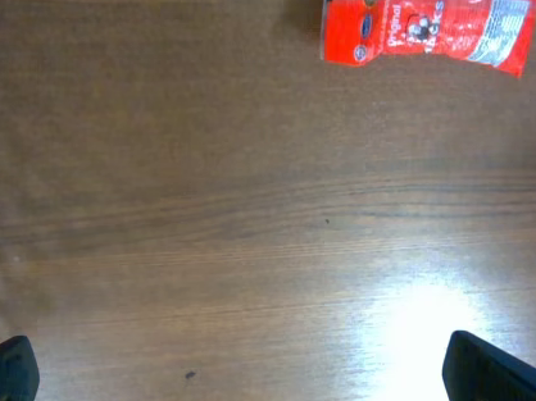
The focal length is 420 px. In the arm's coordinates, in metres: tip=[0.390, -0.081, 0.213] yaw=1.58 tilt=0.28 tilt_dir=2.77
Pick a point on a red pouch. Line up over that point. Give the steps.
Red pouch: at (466, 18)
Going straight down, the gripper lands at: (209, 197)
Gap right in the picture ≈ 0.162 m
Gap up in the picture ≈ 0.123 m
Picture right, in the arm's axes = (cos(yaw), sin(yaw)) = (cos(1.58), sin(1.58)) = (-0.009, 1.000)
Picture up, in the arm's axes = (-sin(yaw), cos(yaw)) = (-1.000, -0.009)
Move = gap right * picture right + gap up * picture up = 0.162 * (-0.009, 1.000) + 0.123 * (-1.000, -0.009) = (-0.124, 0.161) m
New position = tip + move = (0.390, -0.081) + (-0.124, 0.161) = (0.266, 0.080) m
Distance to move = sqrt((-0.124)^2 + 0.161^2) = 0.203 m
Lined up to begin with (within 0.02 m)? 0.203 >= 0.02, so no
